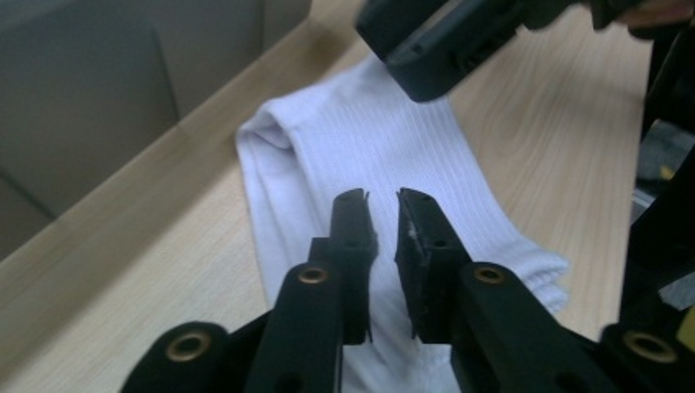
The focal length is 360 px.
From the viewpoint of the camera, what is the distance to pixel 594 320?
14.9cm

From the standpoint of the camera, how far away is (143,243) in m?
0.13

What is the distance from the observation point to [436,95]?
0.404ft

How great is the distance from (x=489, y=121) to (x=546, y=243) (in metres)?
0.07

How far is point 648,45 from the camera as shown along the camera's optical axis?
0.28m

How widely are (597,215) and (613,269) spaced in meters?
0.03

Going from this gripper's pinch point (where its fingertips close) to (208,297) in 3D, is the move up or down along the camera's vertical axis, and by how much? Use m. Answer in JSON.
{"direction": "down", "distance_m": 0.028}

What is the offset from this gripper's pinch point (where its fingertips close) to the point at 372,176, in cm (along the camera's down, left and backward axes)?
(-1.6, 0.0, -2.6)

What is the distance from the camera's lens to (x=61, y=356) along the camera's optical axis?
0.354 ft

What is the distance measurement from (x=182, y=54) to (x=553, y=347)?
145 mm

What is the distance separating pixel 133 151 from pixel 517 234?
6.25 inches

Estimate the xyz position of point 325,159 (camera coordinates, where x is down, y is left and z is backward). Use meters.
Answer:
(-0.014, 0.008, -0.133)

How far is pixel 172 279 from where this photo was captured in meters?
0.13

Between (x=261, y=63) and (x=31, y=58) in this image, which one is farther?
(x=261, y=63)

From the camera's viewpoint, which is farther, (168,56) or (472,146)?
(472,146)

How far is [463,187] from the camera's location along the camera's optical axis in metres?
0.15

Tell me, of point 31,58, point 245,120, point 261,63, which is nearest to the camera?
point 31,58

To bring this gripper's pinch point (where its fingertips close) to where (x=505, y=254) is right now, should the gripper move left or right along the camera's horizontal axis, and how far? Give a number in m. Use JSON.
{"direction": "right", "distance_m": 0.050}

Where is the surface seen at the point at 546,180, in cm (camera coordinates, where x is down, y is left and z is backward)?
(-0.8, -10.4, -18.6)

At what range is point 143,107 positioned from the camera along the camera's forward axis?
13.1 cm

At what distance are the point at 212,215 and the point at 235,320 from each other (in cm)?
4.2

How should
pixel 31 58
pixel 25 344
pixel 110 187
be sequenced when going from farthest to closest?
pixel 110 187
pixel 25 344
pixel 31 58

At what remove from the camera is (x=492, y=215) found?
14.8 centimetres

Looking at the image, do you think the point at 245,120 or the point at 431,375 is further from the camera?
the point at 245,120

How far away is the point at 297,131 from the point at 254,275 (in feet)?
0.18

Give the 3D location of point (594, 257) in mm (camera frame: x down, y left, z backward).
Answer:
(29, -116, -166)

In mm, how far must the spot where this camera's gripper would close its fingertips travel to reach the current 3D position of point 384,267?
17
